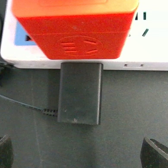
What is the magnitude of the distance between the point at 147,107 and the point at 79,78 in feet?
0.208

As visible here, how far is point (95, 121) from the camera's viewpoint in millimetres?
128

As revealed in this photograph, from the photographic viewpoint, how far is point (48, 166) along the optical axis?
14.7 cm

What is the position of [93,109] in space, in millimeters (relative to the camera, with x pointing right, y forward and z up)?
(7, 130, -19)

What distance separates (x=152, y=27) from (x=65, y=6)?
82 mm

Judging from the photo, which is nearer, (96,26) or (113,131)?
(96,26)

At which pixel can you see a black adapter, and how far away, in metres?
[80,93], 0.133 metres

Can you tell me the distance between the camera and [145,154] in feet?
0.298

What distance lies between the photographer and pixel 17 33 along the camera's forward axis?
14.2 centimetres

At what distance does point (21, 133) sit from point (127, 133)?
9.7 centimetres

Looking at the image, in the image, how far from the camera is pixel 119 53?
0.111 meters

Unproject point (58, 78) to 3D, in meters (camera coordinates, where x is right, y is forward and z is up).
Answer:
(-0.025, 0.161, 0.005)

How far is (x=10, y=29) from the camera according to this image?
144mm

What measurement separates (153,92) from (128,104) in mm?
24

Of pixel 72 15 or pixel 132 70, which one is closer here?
pixel 72 15

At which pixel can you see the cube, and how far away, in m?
(74, 24), 0.080 m

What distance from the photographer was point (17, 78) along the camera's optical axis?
16.7 centimetres

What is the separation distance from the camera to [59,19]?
0.076 meters

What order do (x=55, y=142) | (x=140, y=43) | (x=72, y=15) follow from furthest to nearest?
(x=55, y=142)
(x=140, y=43)
(x=72, y=15)
